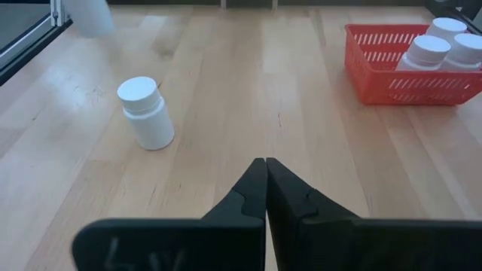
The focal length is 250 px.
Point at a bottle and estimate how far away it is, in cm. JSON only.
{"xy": [146, 113], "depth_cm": 23.3}
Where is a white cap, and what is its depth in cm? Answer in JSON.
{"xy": [138, 93], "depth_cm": 22.5}
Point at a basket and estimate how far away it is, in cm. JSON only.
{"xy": [387, 86], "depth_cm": 28.3}
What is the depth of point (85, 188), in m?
0.239
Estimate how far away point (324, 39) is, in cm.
42.6
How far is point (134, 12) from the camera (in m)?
0.515
